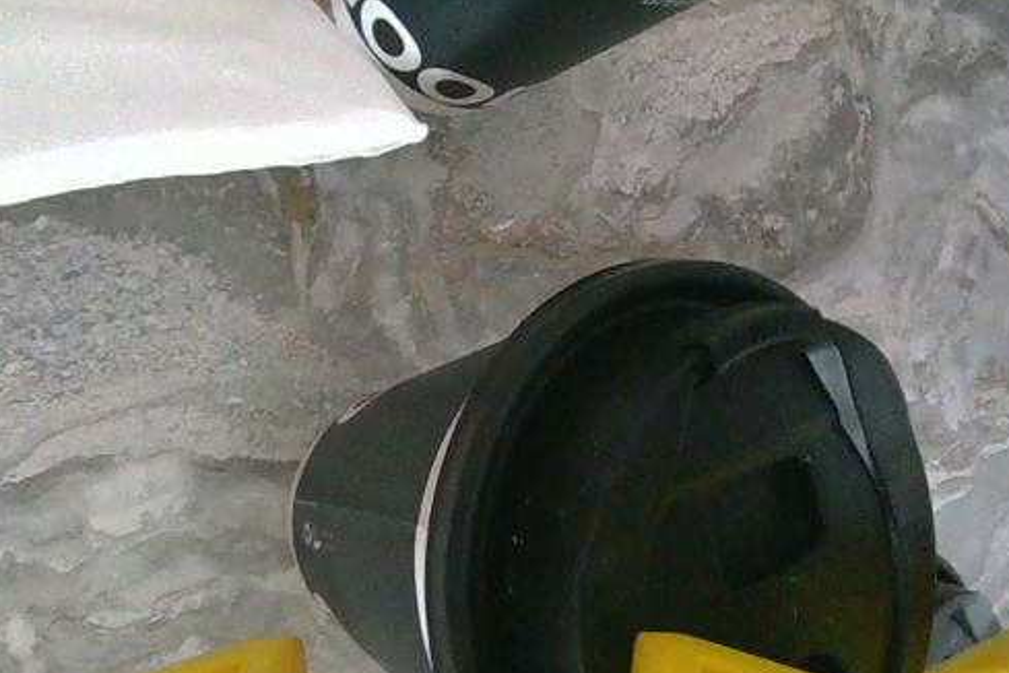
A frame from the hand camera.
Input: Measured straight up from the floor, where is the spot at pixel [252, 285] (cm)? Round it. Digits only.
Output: 0
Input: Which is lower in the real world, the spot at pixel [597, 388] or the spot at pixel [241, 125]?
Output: spot at pixel [241, 125]
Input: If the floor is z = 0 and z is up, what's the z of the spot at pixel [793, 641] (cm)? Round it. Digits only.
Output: 12
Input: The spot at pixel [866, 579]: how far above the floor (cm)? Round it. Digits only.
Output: 13
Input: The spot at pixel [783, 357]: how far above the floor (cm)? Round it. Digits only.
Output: 13
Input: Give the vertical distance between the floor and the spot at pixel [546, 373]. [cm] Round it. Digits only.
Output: 11
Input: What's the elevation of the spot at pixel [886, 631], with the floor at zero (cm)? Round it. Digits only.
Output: 13
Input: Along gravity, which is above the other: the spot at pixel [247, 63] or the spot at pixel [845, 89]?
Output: spot at pixel [247, 63]
